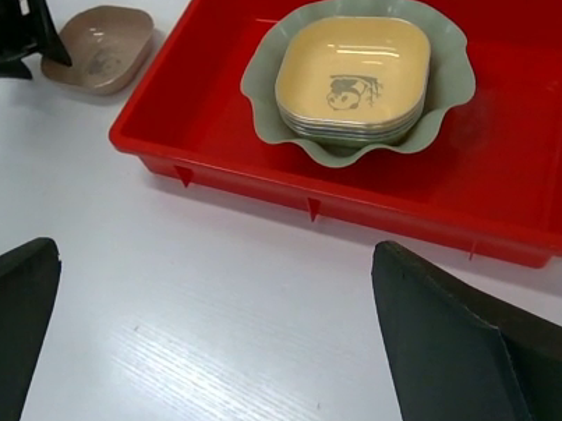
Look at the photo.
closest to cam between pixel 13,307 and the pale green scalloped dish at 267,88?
Pixel 13,307
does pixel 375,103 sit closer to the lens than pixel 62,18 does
Yes
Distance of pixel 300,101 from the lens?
56.1 centimeters
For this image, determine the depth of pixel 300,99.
56.2 centimeters
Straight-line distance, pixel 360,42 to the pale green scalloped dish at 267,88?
11.4 centimeters
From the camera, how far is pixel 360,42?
58.6 centimeters
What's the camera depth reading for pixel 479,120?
56.9 centimeters
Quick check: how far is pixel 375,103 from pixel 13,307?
48.4 centimeters
